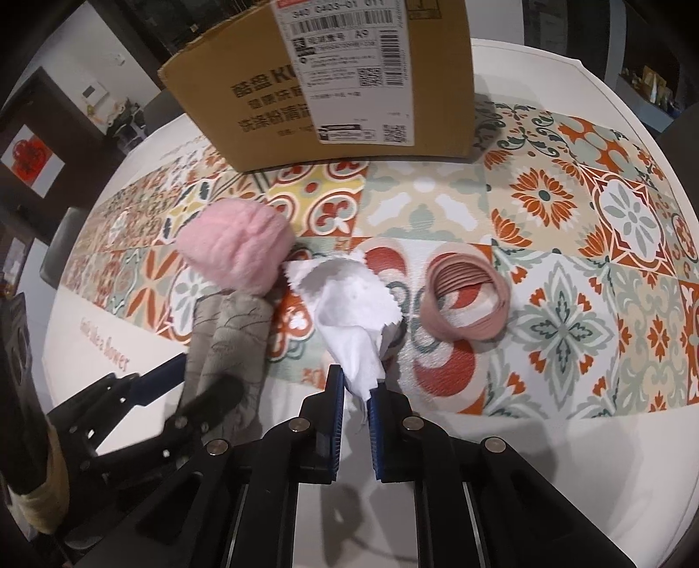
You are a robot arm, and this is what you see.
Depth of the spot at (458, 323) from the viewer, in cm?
13.5

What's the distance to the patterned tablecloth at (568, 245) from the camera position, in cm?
12.8

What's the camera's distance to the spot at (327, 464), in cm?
6.7

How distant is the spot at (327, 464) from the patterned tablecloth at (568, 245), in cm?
17.7

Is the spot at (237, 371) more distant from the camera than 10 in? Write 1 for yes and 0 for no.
0

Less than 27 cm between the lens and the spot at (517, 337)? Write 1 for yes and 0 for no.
1

